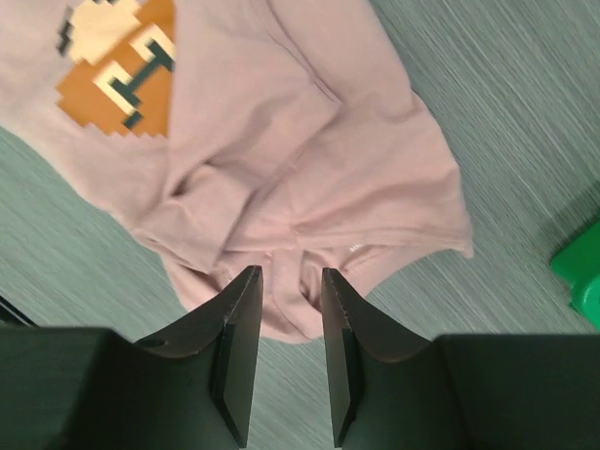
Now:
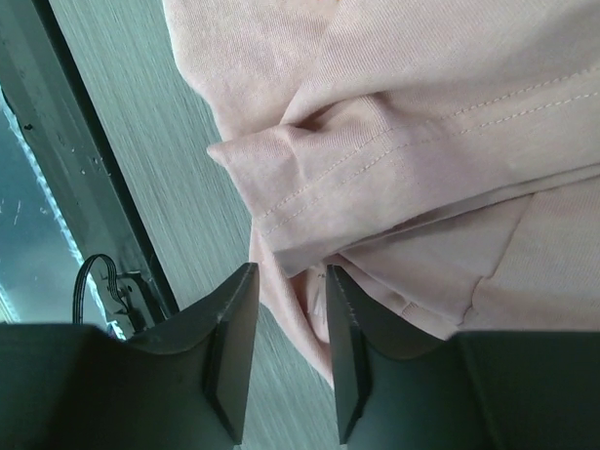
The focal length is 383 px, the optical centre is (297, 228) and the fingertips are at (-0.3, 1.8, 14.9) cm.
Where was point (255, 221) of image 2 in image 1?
[176, 251]
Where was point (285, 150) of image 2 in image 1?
[176, 207]
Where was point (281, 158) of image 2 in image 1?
[175, 212]
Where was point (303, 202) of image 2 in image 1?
[196, 228]
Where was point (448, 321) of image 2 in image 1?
[291, 249]
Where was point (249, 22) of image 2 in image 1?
[121, 162]
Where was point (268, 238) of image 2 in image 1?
[188, 255]
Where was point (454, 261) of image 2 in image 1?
[276, 216]
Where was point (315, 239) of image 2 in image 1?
[212, 239]
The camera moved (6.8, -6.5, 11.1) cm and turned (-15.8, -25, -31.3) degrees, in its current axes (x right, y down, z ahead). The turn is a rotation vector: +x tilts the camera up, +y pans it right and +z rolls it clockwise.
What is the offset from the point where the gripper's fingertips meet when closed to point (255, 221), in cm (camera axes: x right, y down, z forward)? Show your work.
In image 1: (176, 251)
Lens distortion: small
Corrected for the turn = (176, 251) rotated by (15.8, 25, 31.3) degrees = (374, 127)
Shift in x = 374 - 255 = 119 px
Pixels from centre = 374 - 297 = 77 px
Depth = (focal length × move right - pixels from centre × move ahead) / shift = (383 × 6.8 - 77 × 11.1) / 119 = (2604.4 - 854.7) / 119 = 1749.7 / 119 = 14.7 cm
Right of the camera = (x - centre x) × depth / focal length = (255 - 297) × 14.7 / 383 = -1.6 cm
Down from the camera = (y - centre y) × depth / focal length = (221 - 228) × 14.7 / 383 = -0.3 cm
Offset = (right, down, depth) - fingertips = (-1.6, -0.3, 14.7) - (-0.3, 1.8, 14.9) = (-1.3, -2.1, -0.2) cm
If I closed now, would that point be between the fingertips? maybe
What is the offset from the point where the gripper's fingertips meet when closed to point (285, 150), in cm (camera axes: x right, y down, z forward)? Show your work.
In image 1: (176, 207)
Lens distortion: small
Corrected for the turn = (176, 207) rotated by (15.8, 25, 31.3) degrees = (397, 85)
Shift in x = 397 - 285 = 112 px
Pixels from centre = 397 - 297 = 100 px
Depth = (focal length × move right - pixels from centre × move ahead) / shift = (383 × 6.8 - 100 × 11.1) / 112 = (2604.4 - 1110) / 112 = 1494.4 / 112 = 13.3 cm
Right of the camera = (x - centre x) × depth / focal length = (285 - 297) × 13.3 / 383 = -0.4 cm
Down from the camera = (y - centre y) × depth / focal length = (150 - 228) × 13.3 / 383 = -2.7 cm
Offset = (right, down, depth) - fingertips = (-0.4, -2.7, 13.3) - (-0.3, 1.8, 14.9) = (-0.1, -4.5, -1.6) cm
If I closed now, would that point be between the fingertips? no
